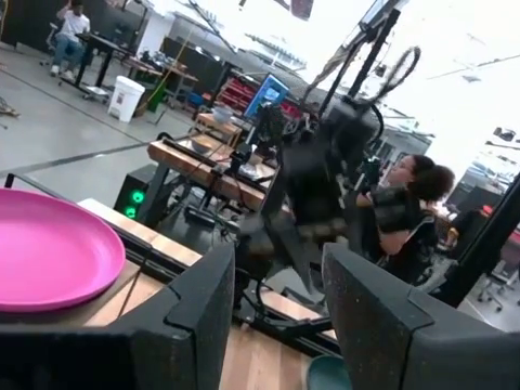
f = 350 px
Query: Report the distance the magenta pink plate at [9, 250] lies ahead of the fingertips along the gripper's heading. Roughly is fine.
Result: 20 cm
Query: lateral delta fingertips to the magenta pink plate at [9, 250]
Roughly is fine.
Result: Left 25 cm
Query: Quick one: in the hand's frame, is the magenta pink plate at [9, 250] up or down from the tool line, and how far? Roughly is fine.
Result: Down 11 cm
